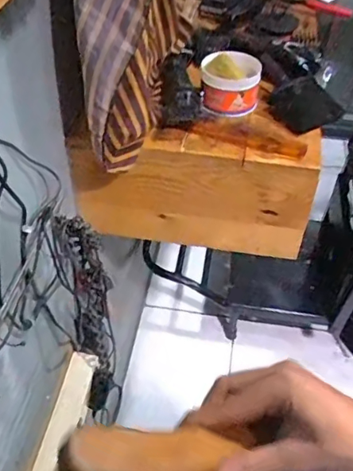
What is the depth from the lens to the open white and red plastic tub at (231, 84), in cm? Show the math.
Edge pixels: (231, 50), (231, 117)
Actual span parallel to the image plane ≈ 9.4 cm
Span in pixels = 117 - 50 = 67 px
Focal length ≈ 510 px
Distance from the camera = focal length · actual span / span in pixels = 510 · 9.4 / 67 = 71.6 cm
